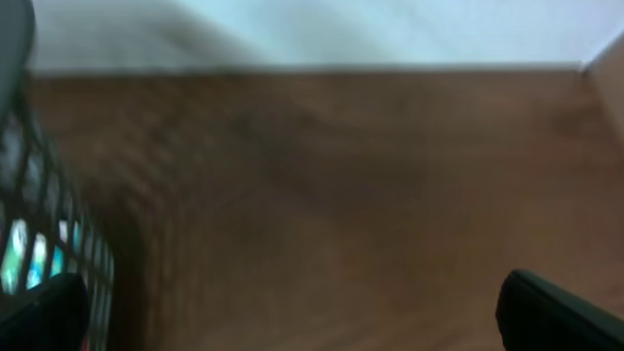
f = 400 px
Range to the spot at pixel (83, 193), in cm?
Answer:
38.7 cm.
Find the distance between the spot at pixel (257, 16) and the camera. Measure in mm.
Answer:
411 mm.
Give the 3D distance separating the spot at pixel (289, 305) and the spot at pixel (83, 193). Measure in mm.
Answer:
232 mm.
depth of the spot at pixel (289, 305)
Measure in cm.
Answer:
36.4 cm.
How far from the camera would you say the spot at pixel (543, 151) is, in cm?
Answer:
47.2 cm.
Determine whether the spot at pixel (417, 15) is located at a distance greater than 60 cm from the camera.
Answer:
Nope.
